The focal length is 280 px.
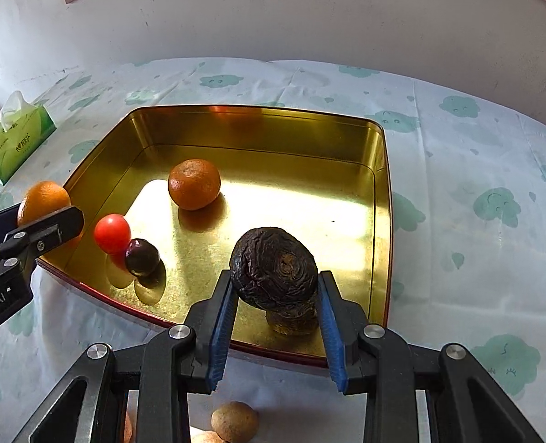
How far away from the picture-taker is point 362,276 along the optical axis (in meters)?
0.177

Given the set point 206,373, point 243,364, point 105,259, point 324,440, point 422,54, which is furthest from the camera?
point 422,54

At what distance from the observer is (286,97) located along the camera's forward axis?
0.320 metres

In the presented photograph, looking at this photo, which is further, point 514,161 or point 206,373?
point 514,161

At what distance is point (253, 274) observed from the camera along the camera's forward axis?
0.348 ft

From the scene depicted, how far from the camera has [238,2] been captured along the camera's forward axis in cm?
43.3

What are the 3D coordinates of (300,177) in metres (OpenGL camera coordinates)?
(0.023, 0.037, -0.234)

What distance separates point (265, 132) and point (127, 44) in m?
0.662

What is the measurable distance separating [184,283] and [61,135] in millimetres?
355

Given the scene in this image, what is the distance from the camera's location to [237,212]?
0.217 meters

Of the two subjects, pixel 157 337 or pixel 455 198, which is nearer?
pixel 157 337

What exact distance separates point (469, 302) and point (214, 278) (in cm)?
17.8

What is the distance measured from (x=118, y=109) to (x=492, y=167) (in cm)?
49.4

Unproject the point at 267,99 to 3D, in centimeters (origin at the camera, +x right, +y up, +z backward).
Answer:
(-0.7, 14.9, -31.9)

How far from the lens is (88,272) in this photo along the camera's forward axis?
188 mm

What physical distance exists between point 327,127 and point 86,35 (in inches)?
34.78

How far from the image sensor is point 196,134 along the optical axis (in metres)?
0.257

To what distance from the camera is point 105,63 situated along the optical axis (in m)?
0.655

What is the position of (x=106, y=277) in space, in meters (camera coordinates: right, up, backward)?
(-0.127, -0.044, -0.186)

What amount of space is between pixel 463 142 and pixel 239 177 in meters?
0.250

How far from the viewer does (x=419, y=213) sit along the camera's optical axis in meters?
0.204

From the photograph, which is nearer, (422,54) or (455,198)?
(455,198)

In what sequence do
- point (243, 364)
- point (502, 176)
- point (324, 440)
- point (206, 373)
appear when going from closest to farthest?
point (206, 373) < point (324, 440) < point (243, 364) < point (502, 176)
